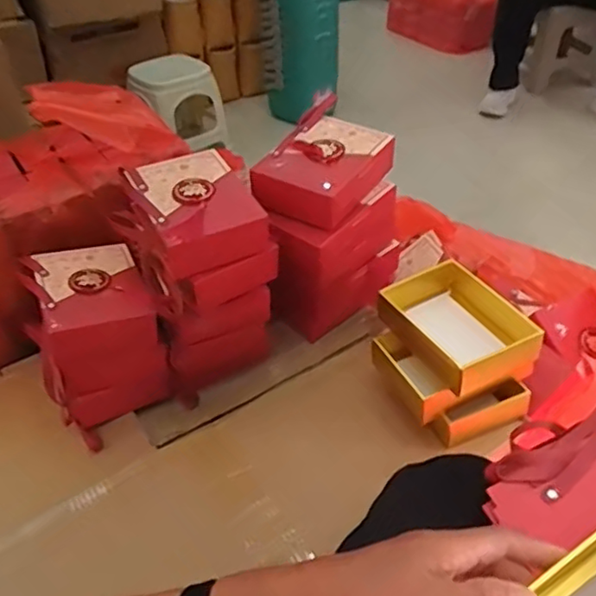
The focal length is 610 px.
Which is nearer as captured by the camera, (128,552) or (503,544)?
(503,544)

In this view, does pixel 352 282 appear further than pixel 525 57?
No

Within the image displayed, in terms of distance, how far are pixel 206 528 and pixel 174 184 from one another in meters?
0.44

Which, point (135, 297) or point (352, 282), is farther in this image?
point (352, 282)

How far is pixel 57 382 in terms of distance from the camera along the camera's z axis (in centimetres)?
77.5

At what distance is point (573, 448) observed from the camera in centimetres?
51.7

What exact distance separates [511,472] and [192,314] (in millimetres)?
434

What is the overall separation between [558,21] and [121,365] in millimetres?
2114

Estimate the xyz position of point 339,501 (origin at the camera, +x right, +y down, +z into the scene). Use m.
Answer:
(0.053, 0.263, 0.787)

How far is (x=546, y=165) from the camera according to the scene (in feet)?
6.66

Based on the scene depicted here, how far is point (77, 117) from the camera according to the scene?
89.6 centimetres

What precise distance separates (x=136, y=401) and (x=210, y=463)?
14.5 centimetres

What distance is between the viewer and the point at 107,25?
197.9 centimetres

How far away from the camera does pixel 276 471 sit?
0.80 meters

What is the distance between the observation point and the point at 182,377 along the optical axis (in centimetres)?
83.5

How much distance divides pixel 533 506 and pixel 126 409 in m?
0.56

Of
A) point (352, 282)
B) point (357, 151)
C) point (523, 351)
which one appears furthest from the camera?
point (352, 282)

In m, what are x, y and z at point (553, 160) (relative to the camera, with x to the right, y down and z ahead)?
(0.851, -0.460, 2.032)

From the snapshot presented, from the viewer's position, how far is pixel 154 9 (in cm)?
206.5

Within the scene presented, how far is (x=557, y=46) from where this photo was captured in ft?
7.24

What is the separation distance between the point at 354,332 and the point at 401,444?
0.737 feet

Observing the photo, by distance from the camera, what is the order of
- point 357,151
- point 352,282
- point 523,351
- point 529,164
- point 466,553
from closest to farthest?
point 466,553
point 523,351
point 357,151
point 352,282
point 529,164

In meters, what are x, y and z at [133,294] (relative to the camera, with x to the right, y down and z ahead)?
(-0.212, -0.005, 0.790)
